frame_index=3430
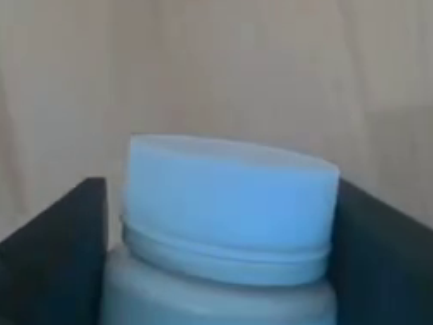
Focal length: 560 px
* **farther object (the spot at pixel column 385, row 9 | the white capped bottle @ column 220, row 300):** The spot at pixel column 385, row 9.
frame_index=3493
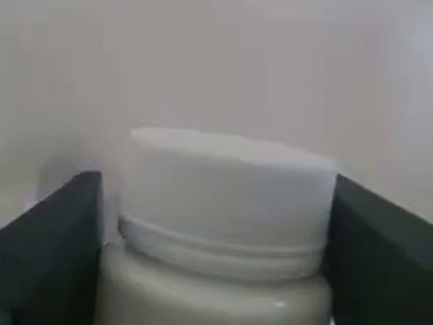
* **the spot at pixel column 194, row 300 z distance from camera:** 83 millimetres.
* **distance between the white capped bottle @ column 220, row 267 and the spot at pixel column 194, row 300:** 6 millimetres.
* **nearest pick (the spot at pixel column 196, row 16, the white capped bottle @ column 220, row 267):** The white capped bottle @ column 220, row 267.
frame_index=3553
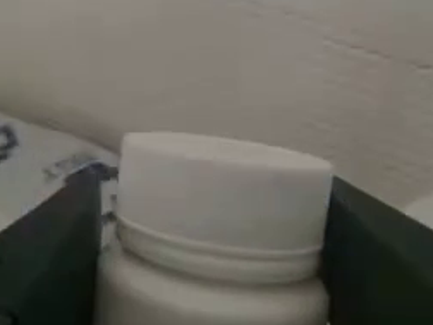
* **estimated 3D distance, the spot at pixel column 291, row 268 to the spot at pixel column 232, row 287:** 10 millimetres.
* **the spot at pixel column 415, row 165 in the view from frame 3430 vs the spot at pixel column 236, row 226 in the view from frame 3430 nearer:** The spot at pixel column 236, row 226 in the view from frame 3430.
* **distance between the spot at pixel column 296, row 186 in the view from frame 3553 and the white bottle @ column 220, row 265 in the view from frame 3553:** 16 millimetres.
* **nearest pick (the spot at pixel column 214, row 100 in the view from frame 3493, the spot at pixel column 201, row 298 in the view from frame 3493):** The spot at pixel column 201, row 298 in the view from frame 3493.
